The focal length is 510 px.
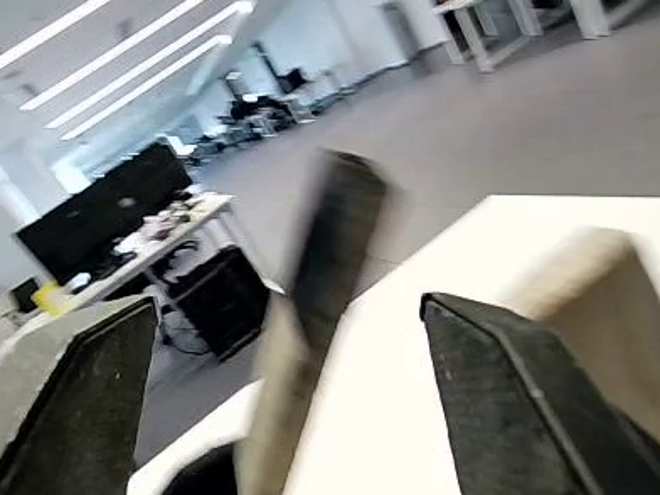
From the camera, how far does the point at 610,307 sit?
0.477ft

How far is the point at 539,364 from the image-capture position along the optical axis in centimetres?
6.7

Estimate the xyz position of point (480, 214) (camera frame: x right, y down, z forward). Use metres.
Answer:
(0.220, -0.047, 0.773)

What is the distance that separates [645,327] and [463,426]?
0.311 feet

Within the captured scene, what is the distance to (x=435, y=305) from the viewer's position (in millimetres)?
94

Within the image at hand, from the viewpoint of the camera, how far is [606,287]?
144 mm

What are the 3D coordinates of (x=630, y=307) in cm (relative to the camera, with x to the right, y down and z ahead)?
(8.3, 1.7, 14.8)

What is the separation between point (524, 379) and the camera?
0.212 feet

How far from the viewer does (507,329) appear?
0.074 metres

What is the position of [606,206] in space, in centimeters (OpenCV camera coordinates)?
(30.9, -4.5, 60.2)

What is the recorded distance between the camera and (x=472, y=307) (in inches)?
3.36

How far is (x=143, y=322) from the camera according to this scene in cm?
9.2

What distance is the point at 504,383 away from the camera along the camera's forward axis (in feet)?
0.224
